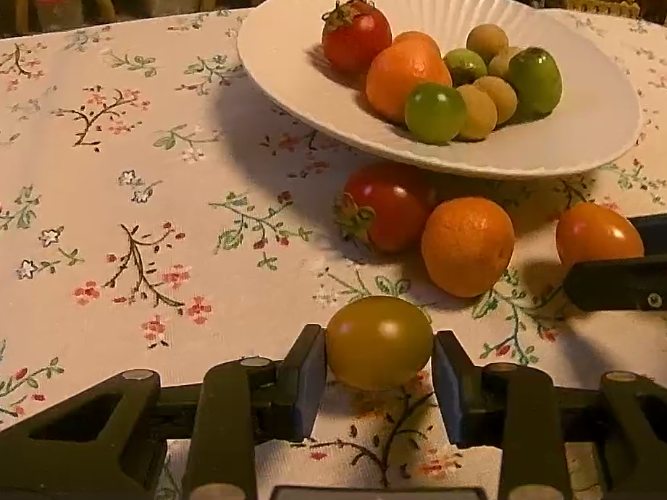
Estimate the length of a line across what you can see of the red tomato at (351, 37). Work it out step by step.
Real span ~ 3.8 cm
Opposite edges: (328, 63), (377, 8)
Span in pixels = sqrt((377 - 328)**2 + (63 - 8)**2) = 74 px
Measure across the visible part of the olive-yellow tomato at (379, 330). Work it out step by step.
Real span ~ 2.9 cm
Opposite edges: (374, 395), (382, 295)
Span in pixels = sqrt((382 - 374)**2 + (395 - 295)**2) = 100 px
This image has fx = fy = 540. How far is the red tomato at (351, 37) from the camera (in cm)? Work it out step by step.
Depth = focal length * real span / span in pixels = 540 * 3.8 / 74 = 27.7 cm
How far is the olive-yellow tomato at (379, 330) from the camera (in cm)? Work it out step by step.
Depth = focal length * real span / span in pixels = 540 * 2.9 / 100 = 15.7 cm
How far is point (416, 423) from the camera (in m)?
0.16
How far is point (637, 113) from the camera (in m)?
0.24
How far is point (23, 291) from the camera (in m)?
0.17
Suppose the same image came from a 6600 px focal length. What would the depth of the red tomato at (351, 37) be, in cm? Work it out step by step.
Depth = focal length * real span / span in pixels = 6600 * 3.8 / 74 = 338.9 cm
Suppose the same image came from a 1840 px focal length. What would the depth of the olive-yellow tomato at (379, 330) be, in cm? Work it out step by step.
Depth = focal length * real span / span in pixels = 1840 * 2.9 / 100 = 53.4 cm
